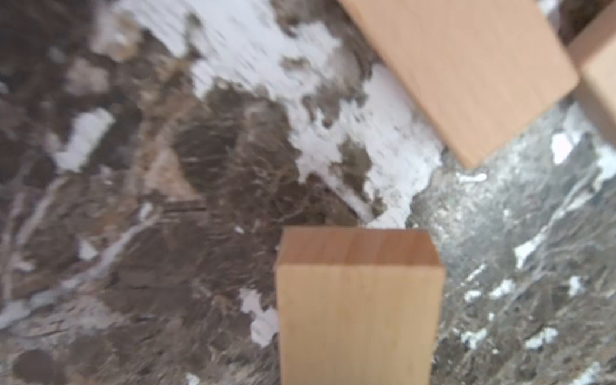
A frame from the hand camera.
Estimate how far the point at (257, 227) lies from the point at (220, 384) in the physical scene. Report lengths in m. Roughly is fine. 0.06
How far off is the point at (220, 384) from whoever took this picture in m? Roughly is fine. 0.13
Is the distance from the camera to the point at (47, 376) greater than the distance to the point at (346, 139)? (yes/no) Yes.
